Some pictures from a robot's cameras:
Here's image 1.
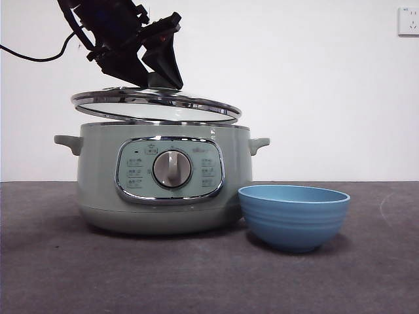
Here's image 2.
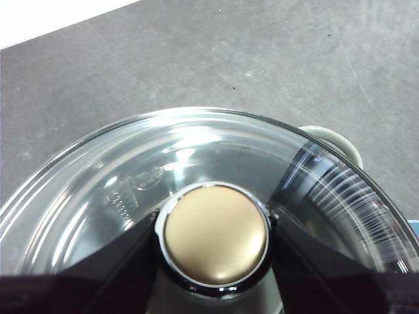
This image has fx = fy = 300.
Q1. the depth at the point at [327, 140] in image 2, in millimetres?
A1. approximately 267 mm

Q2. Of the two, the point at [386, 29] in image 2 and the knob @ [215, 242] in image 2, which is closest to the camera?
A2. the knob @ [215, 242] in image 2

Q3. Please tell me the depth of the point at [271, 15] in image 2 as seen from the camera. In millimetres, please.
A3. approximately 567 mm

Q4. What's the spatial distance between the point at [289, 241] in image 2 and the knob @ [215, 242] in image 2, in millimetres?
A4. approximately 24 mm

